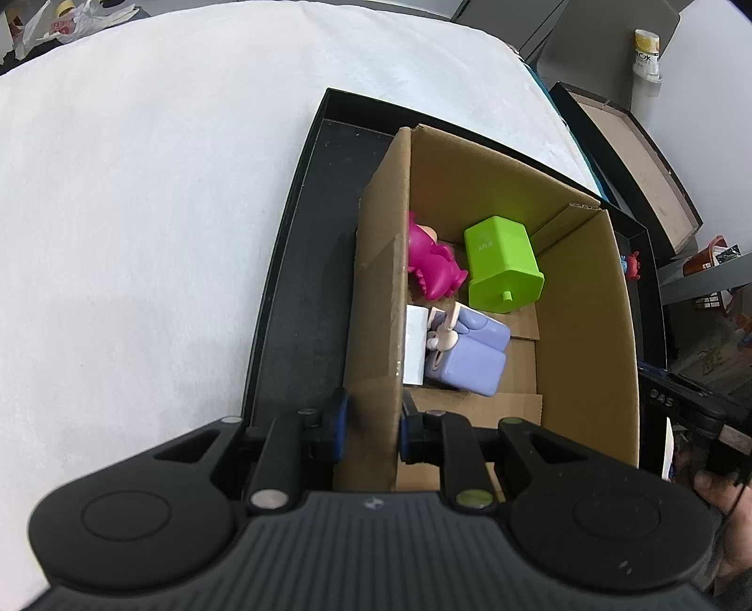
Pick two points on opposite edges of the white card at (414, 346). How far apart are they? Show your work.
Physical span: about 4.5 cm
Endpoints: (413, 385), (417, 306)
Span in pixels = sqrt((417 - 413)^2 + (385 - 306)^2) = 79 px
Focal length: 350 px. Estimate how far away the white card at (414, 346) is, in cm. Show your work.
Depth = focal length * physical span / span in pixels = 350 * 4.5 / 79 = 19.9 cm
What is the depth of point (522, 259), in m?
0.214
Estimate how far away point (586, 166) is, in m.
0.382
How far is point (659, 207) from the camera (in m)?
0.498
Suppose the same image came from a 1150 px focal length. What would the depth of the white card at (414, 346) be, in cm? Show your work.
Depth = focal length * physical span / span in pixels = 1150 * 4.5 / 79 = 65.5 cm
